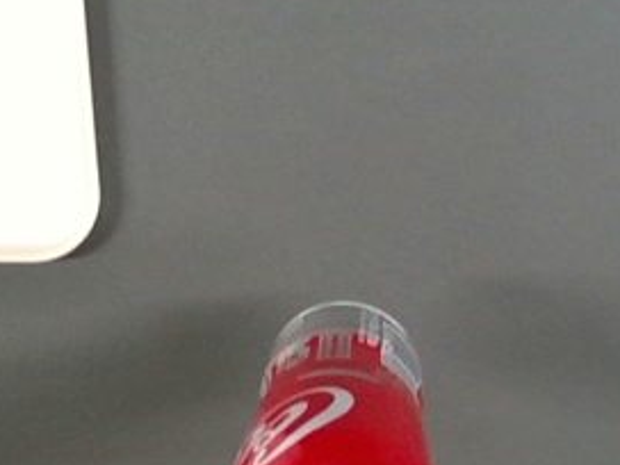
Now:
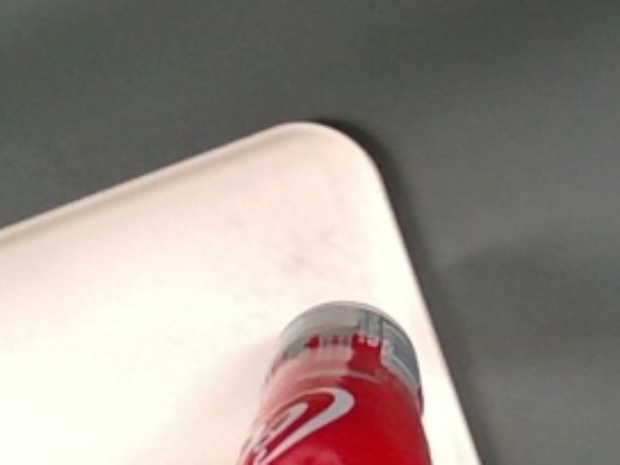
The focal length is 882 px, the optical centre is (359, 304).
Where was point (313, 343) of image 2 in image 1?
moved
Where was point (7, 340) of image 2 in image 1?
out of view
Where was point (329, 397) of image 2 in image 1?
moved
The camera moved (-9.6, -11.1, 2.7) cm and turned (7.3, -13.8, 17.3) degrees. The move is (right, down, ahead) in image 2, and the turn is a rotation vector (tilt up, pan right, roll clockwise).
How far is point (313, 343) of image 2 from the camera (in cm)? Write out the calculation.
Same point in image 1: it moved, so can't triangulate
Estimated depth: about 25.4 cm
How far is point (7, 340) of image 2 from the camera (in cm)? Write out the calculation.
Same point in image 1: out of view, so can't triangulate
Estimated depth: about 41.0 cm
